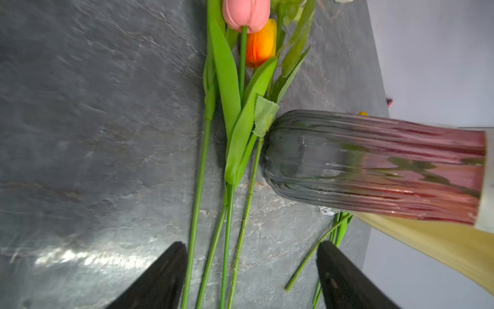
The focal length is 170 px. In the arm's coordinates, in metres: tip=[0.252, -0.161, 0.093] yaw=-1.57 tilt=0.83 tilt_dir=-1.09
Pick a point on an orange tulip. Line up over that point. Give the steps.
Orange tulip: at (260, 43)
Spot straight below the gripper: (186, 205)
Offset right in the picture ~ 0.057 m
Offset up in the picture ~ 0.131 m
Picture right, in the arm's axes = (cos(yaw), sin(yaw)) = (cos(-1.57), sin(-1.57)) = (0.001, -1.000)
Picture up, in the arm's axes = (-sin(yaw), cos(yaw)) = (1.000, 0.001)
Move = offset right * picture right + offset up * picture up = 0.057 * (0.001, -1.000) + 0.131 * (1.000, 0.001) = (0.131, -0.057) m
Goal = tip + move = (0.252, -0.161) + (0.131, -0.057) = (0.383, -0.218) m
Distance to move = sqrt(0.131**2 + (-0.057)**2) = 0.143 m
Lined up before the move (within 0.02 m)? 0.143 >= 0.02, so no
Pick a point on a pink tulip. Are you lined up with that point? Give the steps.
Pink tulip: at (245, 13)
Spot straight below the gripper: (186, 205)
Offset right in the picture ~ 0.032 m
Offset up in the picture ~ 0.140 m
Picture right, in the arm's axes = (cos(yaw), sin(yaw)) = (cos(-1.57), sin(-1.57)) = (0.001, -1.000)
Picture up, in the arm's axes = (-sin(yaw), cos(yaw)) = (1.000, 0.001)
Move = offset right * picture right + offset up * picture up = 0.032 * (0.001, -1.000) + 0.140 * (1.000, 0.001) = (0.140, -0.032) m
Goal = tip + move = (0.252, -0.161) + (0.140, -0.032) = (0.392, -0.193) m
Distance to move = sqrt(0.140**2 + (-0.032)**2) = 0.144 m
Lined up (within 0.02 m)? 0.144 >= 0.02, so no
